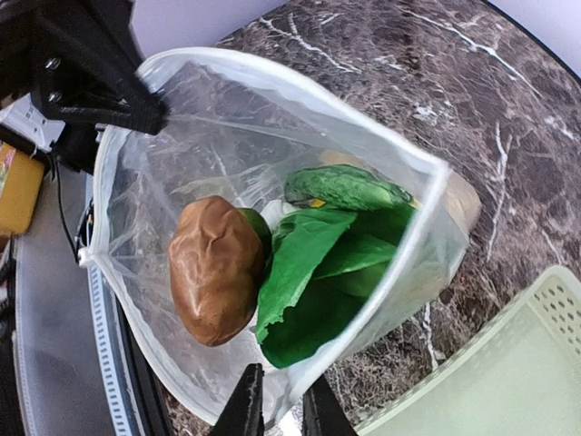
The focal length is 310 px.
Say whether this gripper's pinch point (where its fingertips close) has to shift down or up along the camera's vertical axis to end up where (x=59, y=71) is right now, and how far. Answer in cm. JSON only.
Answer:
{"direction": "up", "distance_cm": 12.2}

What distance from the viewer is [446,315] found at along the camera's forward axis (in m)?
0.266

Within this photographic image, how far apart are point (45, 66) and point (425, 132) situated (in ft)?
1.196

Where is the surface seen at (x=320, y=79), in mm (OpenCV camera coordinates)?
(56, -203, 421)

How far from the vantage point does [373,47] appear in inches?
15.98

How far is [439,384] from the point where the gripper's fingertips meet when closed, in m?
0.236

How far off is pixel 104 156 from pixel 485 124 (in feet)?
1.256

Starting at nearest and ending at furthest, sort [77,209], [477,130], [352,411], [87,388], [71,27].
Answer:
[71,27]
[352,411]
[477,130]
[87,388]
[77,209]

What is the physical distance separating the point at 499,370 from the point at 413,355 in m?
0.091

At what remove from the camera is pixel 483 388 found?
8.80 inches

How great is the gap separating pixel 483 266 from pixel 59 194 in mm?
829

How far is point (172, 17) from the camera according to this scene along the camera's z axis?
0.506 metres

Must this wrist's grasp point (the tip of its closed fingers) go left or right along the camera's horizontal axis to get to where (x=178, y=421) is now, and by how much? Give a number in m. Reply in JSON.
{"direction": "left", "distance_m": 0.135}

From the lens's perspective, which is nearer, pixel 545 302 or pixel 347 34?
pixel 545 302

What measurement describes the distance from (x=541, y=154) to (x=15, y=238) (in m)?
1.166

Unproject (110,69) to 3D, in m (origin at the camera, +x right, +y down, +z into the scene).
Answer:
(-0.072, -0.062, 0.106)

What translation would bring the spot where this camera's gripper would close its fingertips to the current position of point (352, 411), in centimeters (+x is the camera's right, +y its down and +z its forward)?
(7.0, 14.1, 17.3)

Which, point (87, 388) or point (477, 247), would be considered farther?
point (87, 388)

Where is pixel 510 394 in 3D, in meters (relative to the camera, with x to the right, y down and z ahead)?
(0.219, 0.169, 0.209)

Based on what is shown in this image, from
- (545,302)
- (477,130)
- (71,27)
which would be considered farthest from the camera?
(477,130)

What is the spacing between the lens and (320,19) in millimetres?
471

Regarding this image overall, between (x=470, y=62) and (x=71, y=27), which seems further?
(x=470, y=62)

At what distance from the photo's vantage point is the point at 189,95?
13.2cm

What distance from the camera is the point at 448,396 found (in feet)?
0.771

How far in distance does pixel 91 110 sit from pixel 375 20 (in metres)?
0.473

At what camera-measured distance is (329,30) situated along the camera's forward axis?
17.86 inches

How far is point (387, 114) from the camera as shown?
14.22 inches
